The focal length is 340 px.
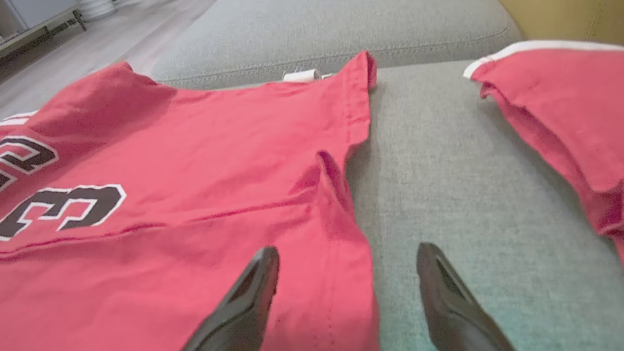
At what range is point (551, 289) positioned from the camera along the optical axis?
11.0 cm

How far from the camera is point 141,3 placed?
309.0 centimetres

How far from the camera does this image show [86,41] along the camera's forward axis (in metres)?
2.441

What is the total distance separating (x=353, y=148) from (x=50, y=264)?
0.518 feet

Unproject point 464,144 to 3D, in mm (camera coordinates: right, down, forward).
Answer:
(83, -17, 183)

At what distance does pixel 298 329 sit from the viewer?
0.337 ft

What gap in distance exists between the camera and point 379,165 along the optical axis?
0.182 meters

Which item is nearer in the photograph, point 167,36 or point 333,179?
point 333,179

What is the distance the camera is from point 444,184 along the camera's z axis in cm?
16.1

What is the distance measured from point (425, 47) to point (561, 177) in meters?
0.328

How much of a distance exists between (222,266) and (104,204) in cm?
9.3

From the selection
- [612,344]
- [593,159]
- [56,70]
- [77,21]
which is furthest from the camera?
[77,21]

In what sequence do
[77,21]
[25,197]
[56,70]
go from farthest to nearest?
[77,21]
[56,70]
[25,197]

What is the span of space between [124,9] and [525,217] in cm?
354.9

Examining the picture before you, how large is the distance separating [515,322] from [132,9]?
348.8 cm

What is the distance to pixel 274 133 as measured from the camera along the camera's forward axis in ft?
0.719

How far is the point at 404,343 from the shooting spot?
0.107 meters

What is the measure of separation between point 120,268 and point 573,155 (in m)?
0.198

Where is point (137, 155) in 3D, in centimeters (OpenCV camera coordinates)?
(-11.4, -1.2, 23.8)

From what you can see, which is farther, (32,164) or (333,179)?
(32,164)

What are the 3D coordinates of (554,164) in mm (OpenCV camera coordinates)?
(101, -5, 136)

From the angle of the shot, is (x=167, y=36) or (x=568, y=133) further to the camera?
(x=167, y=36)

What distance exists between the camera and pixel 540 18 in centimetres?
43.3
